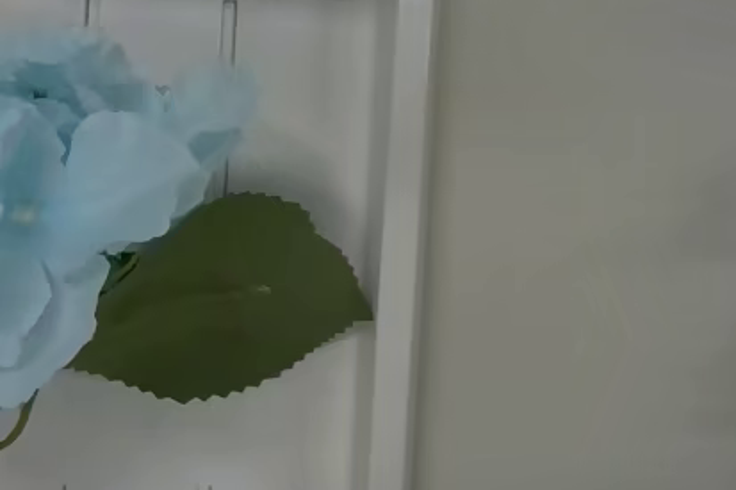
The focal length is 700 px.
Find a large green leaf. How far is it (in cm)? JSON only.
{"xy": [227, 294], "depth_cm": 24.9}
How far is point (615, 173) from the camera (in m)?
0.288
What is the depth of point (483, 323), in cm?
28.2
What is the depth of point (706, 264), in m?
0.296
